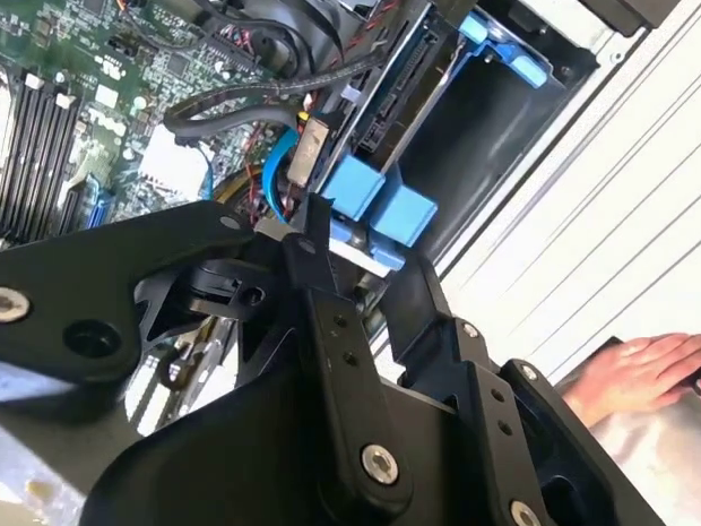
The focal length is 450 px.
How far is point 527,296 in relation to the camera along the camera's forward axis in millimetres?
433

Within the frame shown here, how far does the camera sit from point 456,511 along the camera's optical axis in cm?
7.3

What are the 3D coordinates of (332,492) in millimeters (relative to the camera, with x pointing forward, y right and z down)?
(62, -2, 32)

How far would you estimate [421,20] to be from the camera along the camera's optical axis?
177mm

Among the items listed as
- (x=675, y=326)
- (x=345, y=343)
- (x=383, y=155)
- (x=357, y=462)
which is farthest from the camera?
(x=675, y=326)

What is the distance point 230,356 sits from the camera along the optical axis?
255mm

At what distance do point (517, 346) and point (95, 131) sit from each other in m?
0.431

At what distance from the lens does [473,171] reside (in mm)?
236

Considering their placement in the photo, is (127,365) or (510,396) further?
(510,396)

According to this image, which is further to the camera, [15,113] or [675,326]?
[675,326]

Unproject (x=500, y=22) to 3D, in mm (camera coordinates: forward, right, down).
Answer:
(176, 59, -95)

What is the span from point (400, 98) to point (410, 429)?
151mm

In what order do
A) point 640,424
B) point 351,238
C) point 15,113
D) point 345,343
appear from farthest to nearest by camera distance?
point 640,424, point 15,113, point 351,238, point 345,343

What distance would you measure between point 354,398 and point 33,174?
383mm

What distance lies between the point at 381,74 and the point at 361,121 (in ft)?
0.072

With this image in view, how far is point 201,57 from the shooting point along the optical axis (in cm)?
30.6

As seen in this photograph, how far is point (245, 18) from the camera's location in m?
0.290

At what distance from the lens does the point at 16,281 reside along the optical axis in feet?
0.218

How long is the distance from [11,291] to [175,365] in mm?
367

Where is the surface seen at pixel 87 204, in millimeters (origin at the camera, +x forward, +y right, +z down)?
(361, -214, -48)

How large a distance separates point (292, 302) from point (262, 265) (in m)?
0.020

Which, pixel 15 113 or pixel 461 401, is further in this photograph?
pixel 15 113

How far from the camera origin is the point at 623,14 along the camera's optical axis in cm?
16.1
